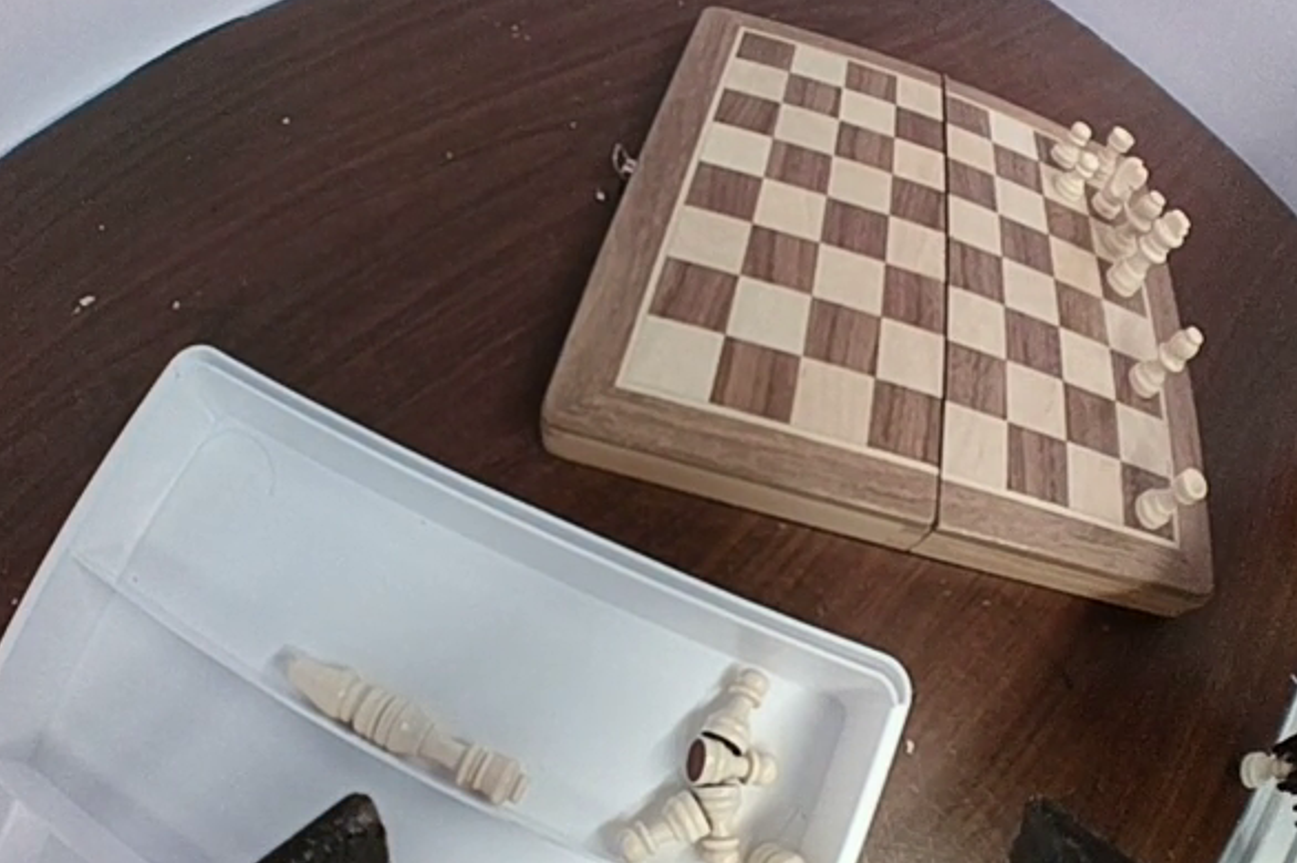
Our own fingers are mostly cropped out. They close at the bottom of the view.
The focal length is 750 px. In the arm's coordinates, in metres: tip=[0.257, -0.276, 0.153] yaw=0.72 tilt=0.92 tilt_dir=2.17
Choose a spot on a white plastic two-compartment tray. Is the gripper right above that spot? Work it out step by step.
White plastic two-compartment tray: at (144, 757)
Going straight down, the gripper lands at: (634, 835)
Gap right in the picture ≈ -0.169 m
Gap up in the picture ≈ 0.003 m
Picture right, in the arm's axes = (cos(yaw), sin(yaw)) = (cos(0.72), sin(0.72)) = (0.752, 0.659)
Picture up, in the arm's axes = (-sin(yaw), cos(yaw)) = (-0.659, 0.752)
Move = gap right * picture right + gap up * picture up = -0.169 * (0.752, 0.659) + 0.003 * (-0.659, 0.752) = (-0.129, -0.109) m
Goal = tip + move = (0.257, -0.276) + (-0.129, -0.109) = (0.128, -0.385) m
Distance to move = sqrt((-0.129)^2 + (-0.109)^2) = 0.169 m
Lined up (within 0.02 m)? 0.169 >= 0.02, so no
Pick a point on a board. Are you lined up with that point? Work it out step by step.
Board: at (853, 326)
Going straight down, the gripper lands at: (634, 835)
Gap right in the picture ≈ 0.077 m
Gap up in the picture ≈ 0.185 m
Picture right, in the arm's axes = (cos(yaw), sin(yaw)) = (cos(0.72), sin(0.72)) = (0.752, 0.659)
Picture up, in the arm's axes = (-sin(yaw), cos(yaw)) = (-0.659, 0.752)
Move = gap right * picture right + gap up * picture up = 0.077 * (0.752, 0.659) + 0.185 * (-0.659, 0.752) = (-0.064, 0.190) m
Goal = tip + move = (0.257, -0.276) + (-0.064, 0.190) = (0.193, -0.086) m
Distance to move = sqrt((-0.064)^2 + 0.190^2) = 0.200 m
Lined up (within 0.02 m)? 0.200 >= 0.02, so no
